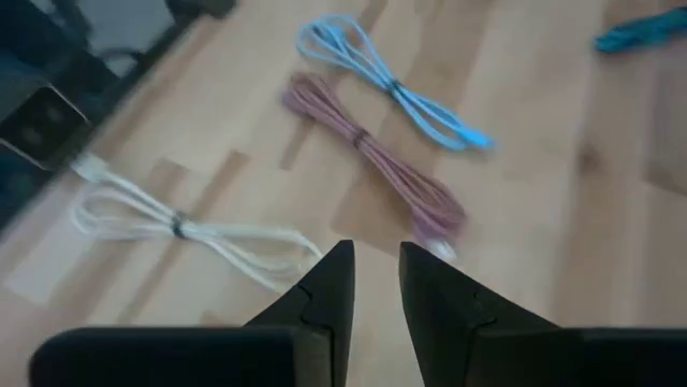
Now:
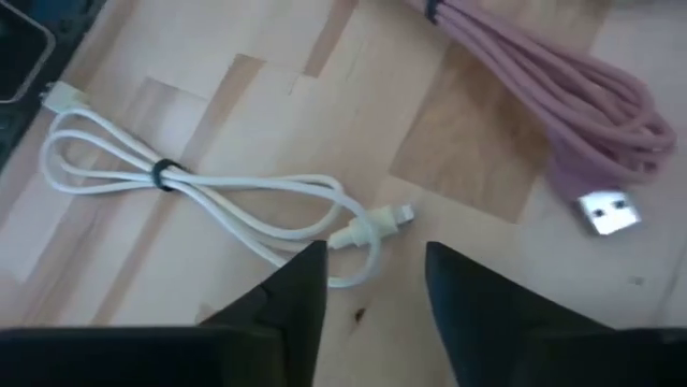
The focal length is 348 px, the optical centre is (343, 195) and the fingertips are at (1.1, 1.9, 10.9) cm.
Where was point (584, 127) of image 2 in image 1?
[426, 208]
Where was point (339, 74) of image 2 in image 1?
[301, 170]
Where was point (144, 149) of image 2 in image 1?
[164, 208]
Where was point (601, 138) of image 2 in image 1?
[433, 214]
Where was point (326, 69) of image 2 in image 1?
[293, 166]
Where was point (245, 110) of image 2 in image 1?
[238, 186]
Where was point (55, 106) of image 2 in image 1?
[85, 173]
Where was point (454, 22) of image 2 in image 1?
[367, 149]
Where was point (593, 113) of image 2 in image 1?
[429, 202]
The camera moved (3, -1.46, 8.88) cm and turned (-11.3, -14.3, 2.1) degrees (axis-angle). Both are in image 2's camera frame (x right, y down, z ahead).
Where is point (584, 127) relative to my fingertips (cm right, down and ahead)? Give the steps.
Same point in image 1: (426, 208)
Lens distortion: small
With the camera's turn undone = (426, 208) rotated by (11.3, 14.3, -2.1) degrees = (527, 131)
Disparity in x = 527 - 584 = -57 px
Pixels from centre = 527 - 343 = 184 px
Depth = (focal length * move right - pixels from centre * move ahead) / disparity = (348 * 3 - 184 * 8.88) / (-57) = (1044 - 1633.92) / (-57) = -589.92 / (-57) = 10.3 cm
Right of the camera = (x - centre x) * depth / focal length = (584 - 343) * 10.3 / 348 = 7.1 cm
Down from the camera = (y - centre y) * depth / focal length = (127 - 195) * 10.3 / 348 = -2.0 cm
From the fingertips = (right, down, depth) - fingertips = (7.1, -2.0, 10.3) - (1.1, 1.9, 10.9) = (6.0, -3.9, -0.6) cm
Would the fingertips close on that exact spot? no
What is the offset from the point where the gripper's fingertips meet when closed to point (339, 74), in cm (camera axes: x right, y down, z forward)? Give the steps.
Same point in image 1: (301, 170)
Lens distortion: small
With the camera's turn undone = (301, 170) rotated by (11.3, 14.3, -2.1) degrees = (386, 99)
Disparity in x = 386 - 339 = 47 px
Pixels from centre = 386 - 343 = 43 px
Depth = (focal length * move right - pixels from centre * move ahead) / disparity = (348 * 3 - 43 * 8.88) / 47 = (1044 - 381.84) / 47 = 662.16 / 47 = 14.1 cm
Right of the camera = (x - centre x) * depth / focal length = (339 - 343) * 14.1 / 348 = -0.2 cm
Down from the camera = (y - centre y) * depth / focal length = (74 - 195) * 14.1 / 348 = -4.9 cm
From the fingertips = (right, down, depth) - fingertips = (-0.2, -4.9, 14.1) - (1.1, 1.9, 10.9) = (-1.3, -6.8, 3.2) cm
Would the fingertips close on that exact spot? no
